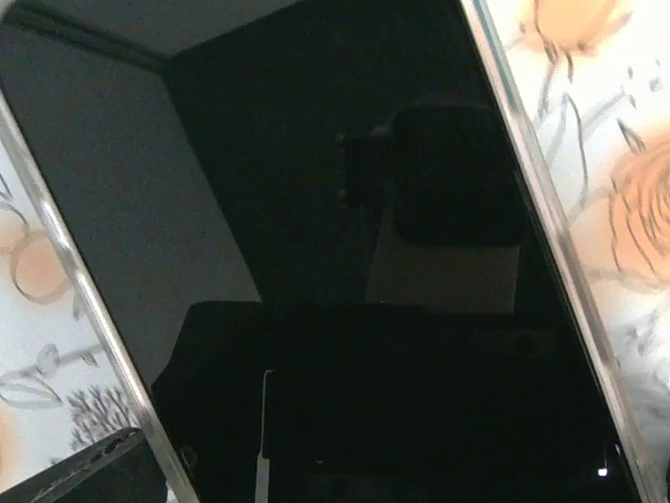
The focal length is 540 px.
For a straight-on approach to the phone near (x=267, y=132), shift the end effector 1 inch left and 2 inches up.
The picture puts the phone near (x=267, y=132) at a depth of 4 inches.
